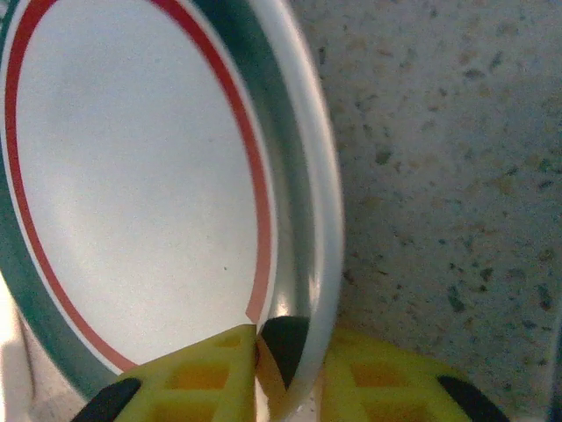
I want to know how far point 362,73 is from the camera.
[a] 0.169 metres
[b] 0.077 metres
b
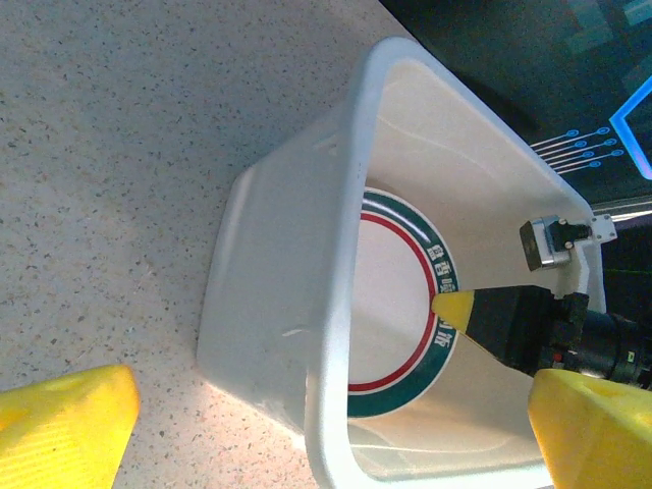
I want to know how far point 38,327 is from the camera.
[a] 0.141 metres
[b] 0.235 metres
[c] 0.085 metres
b
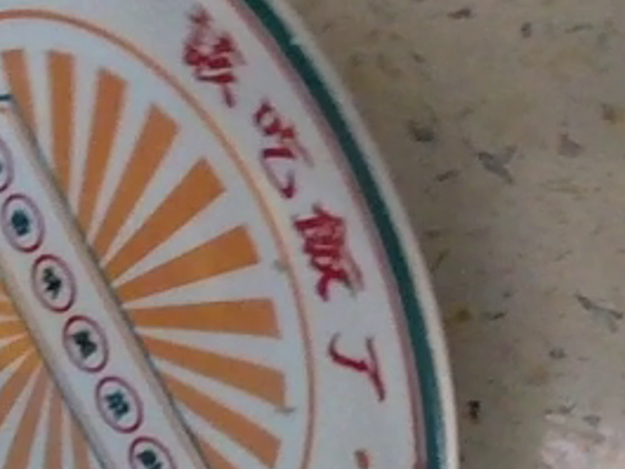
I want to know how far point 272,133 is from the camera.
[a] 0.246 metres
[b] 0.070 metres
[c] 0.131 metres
c
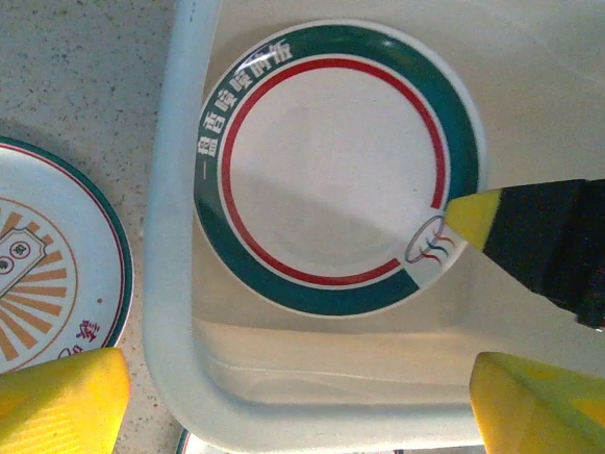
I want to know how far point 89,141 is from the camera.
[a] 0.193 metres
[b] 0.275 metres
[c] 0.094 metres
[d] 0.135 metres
b
